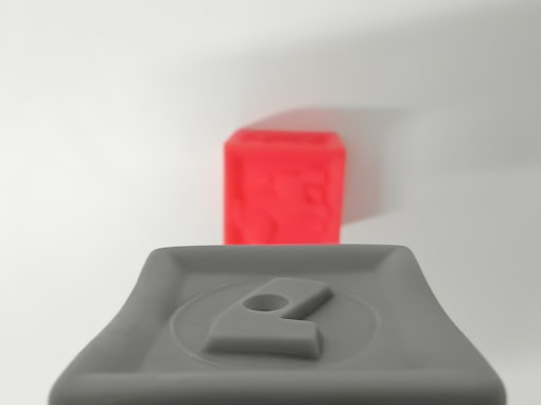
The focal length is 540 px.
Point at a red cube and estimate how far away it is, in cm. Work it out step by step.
Position in the image: (282, 175)
Endpoints: (225, 186), (343, 186)
Size in the image = 343 - 225 = 118 px
Real size ~ 5.3 cm
Depth = focal length * real size / size in the image = 540 * 5.3 / 118 = 24.3 cm
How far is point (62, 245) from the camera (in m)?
0.30
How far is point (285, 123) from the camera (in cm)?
28.3
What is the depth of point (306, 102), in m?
0.28
